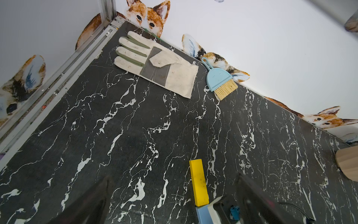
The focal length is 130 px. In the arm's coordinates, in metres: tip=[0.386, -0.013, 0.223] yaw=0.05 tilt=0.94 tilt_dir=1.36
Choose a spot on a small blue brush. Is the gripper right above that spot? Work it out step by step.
Small blue brush: pixel (220, 79)
Going straight down, the gripper lands at: (143, 173)
Offset right in the picture ≈ 0.236 m
Offset up in the picture ≈ 0.278 m
Picture right, in the arm's axes = (cos(yaw), sin(yaw)) = (cos(0.05), sin(0.05)) = (0.999, 0.050)
Picture up, in the arm's axes = (-sin(yaw), cos(yaw)) = (-0.050, 0.999)
Move = offset right · picture right + offset up · picture up = 0.236 · (0.999, 0.050) + 0.278 · (-0.050, 0.999) = (0.222, 0.290) m
Goal = tip + move = (0.386, -0.013) + (0.222, 0.290) = (0.608, 0.277) m
Length of the move = √(0.222² + 0.290²) = 0.365 m
Lined up (within 0.02 m)? 0.365 ≥ 0.02, so no
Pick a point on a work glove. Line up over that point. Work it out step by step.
Work glove: pixel (157, 64)
Going straight down, the gripper lands at: (143, 173)
Offset right in the picture ≈ 0.011 m
Offset up in the picture ≈ 0.284 m
Picture right, in the arm's axes = (cos(yaw), sin(yaw)) = (cos(0.05), sin(0.05)) = (0.999, 0.050)
Picture up, in the arm's axes = (-sin(yaw), cos(yaw)) = (-0.050, 0.999)
Move = offset right · picture right + offset up · picture up = 0.011 · (0.999, 0.050) + 0.284 · (-0.050, 0.999) = (-0.003, 0.284) m
Goal = tip + move = (0.386, -0.013) + (-0.003, 0.284) = (0.383, 0.271) m
Length of the move = √((-0.003)² + 0.284²) = 0.284 m
Lined up already (within 0.02 m)? 0.284 ≥ 0.02, so no
